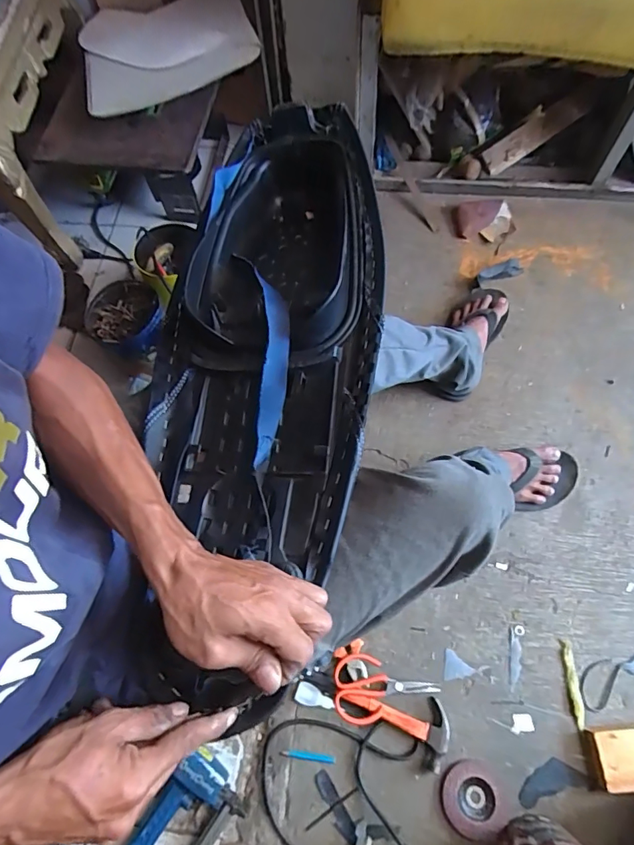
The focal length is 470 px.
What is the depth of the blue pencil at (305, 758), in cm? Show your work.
Opposite edges: (281, 752), (335, 760)
Actual span across the line of sight ≈ 8.8 cm
Apparent span = √((335 − 281)² + (760 − 752)²) = 55 px
Depth = focal length × actual span ÷ apparent span = 470 × 8.8 ÷ 55 = 75.2 cm
